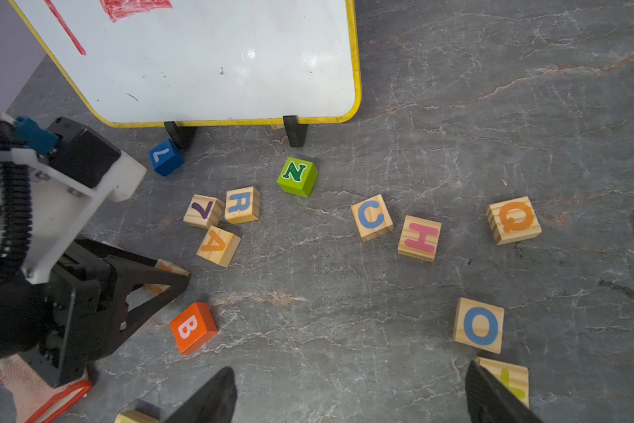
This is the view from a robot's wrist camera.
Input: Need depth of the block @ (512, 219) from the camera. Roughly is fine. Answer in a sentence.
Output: The block @ (512, 219) lies at roughly 210 mm from the camera.
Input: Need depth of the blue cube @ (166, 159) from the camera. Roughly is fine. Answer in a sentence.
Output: The blue cube @ (166, 159) lies at roughly 304 mm from the camera.
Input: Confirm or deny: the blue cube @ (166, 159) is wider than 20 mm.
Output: Yep
